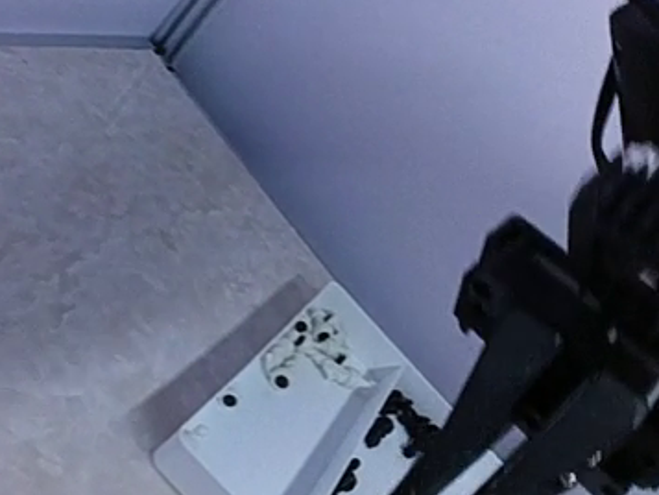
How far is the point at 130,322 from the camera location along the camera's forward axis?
440 mm

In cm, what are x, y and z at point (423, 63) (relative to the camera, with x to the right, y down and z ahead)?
(9.9, -19.1, 65.8)

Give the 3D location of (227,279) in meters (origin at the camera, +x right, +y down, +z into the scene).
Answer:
(-0.086, 0.027, 0.547)

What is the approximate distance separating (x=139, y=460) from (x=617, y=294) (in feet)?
0.991

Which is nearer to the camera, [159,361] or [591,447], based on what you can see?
[591,447]

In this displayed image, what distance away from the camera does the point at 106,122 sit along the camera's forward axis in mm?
563

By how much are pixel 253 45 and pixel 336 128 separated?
0.143 meters

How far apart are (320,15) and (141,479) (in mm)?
524

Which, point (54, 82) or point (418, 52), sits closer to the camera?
point (54, 82)

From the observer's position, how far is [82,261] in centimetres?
44.1

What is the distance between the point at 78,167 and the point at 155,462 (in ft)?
0.829

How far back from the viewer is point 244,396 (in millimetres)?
469

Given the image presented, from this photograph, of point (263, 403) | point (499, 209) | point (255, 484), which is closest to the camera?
point (255, 484)

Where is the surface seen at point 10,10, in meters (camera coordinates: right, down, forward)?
(-0.305, -0.225, 0.543)

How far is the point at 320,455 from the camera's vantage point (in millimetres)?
482

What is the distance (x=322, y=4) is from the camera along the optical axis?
0.689 meters

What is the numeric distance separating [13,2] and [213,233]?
295 mm

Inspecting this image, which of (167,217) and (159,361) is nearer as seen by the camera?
(159,361)

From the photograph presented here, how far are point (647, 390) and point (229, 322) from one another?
1.268 feet

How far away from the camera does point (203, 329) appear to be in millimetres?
489

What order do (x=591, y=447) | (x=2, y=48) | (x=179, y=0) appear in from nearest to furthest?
(x=591, y=447) → (x=2, y=48) → (x=179, y=0)

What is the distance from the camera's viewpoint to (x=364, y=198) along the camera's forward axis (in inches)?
28.43

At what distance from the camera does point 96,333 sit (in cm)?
41.2
